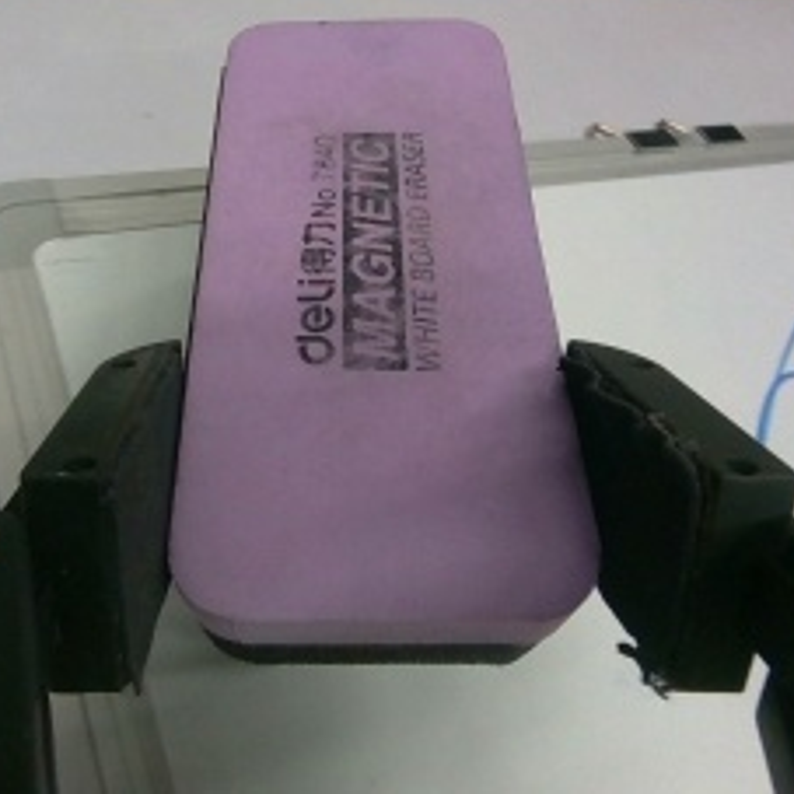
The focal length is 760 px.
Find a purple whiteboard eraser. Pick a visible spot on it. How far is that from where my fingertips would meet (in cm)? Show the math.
Where the fingertips would meet: at (365, 425), depth ≈ 11.4 cm
Purple whiteboard eraser: at (386, 540), depth ≈ 8.1 cm
Forward = object depth − fingertip depth = 8.1 − 11.4 = -3.3 cm
Right of the fingertips ≈ 0.0 cm
Down from the fingertips ≈ 1.0 cm
Total distance = √(forward² + right² + down²) = √((-3.3)² + 0.0² + 1.0²) = 3.4 cm
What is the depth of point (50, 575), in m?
0.070
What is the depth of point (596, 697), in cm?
14.8
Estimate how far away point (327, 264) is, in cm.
9.7
